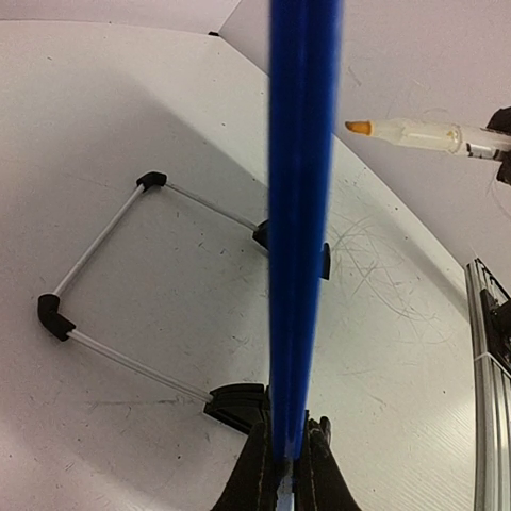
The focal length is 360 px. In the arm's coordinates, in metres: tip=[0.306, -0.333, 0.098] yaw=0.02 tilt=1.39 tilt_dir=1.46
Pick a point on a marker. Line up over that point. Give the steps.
Marker: pixel (462, 141)
Where the gripper would land: (168, 486)
Gap right in the picture ~ 0.006 m
Gap up in the picture ~ 0.058 m
Picture right, in the arm's axes = (cos(yaw), sin(yaw)) = (cos(0.02), sin(0.02)) = (1.000, 0.020)
Picture up, in the arm's axes = (-sin(yaw), cos(yaw)) = (-0.020, 1.000)
Move = gap right * picture right + gap up * picture up = 0.006 * (1.000, 0.020) + 0.058 * (-0.020, 1.000) = (0.005, 0.058) m
New position = tip + move = (0.306, -0.333) + (0.005, 0.058) = (0.311, -0.275) m
Length of the move = sqrt(0.005**2 + 0.058**2) = 0.058 m
Lined up before moving (within 0.02 m)? 0.058 >= 0.02, so no
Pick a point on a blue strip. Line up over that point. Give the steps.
Blue strip: pixel (306, 26)
Where the gripper would land: (168, 486)
Gap right in the picture ~ -0.056 m (measured parallel to the ground, though from here the point appears right of the landing spot)
Gap up in the picture ~ -0.007 m (measured parallel to the ground, though from here the point appears above the landing spot)
Picture right, in the arm's axes = (cos(yaw), sin(yaw)) = (cos(0.02), sin(0.02)) = (1.000, 0.020)
Picture up, in the arm's axes = (-sin(yaw), cos(yaw)) = (-0.020, 1.000)
Move = gap right * picture right + gap up * picture up = -0.056 * (1.000, 0.020) + (-0.007) * (-0.020, 1.000) = (-0.056, -0.008) m
New position = tip + move = (0.306, -0.333) + (-0.056, -0.008) = (0.250, -0.341) m
Length of the move = sqrt((-0.056)**2 + (-0.008)**2) = 0.057 m
Lined up before moving (within 0.02 m)? 0.057 >= 0.02, so no
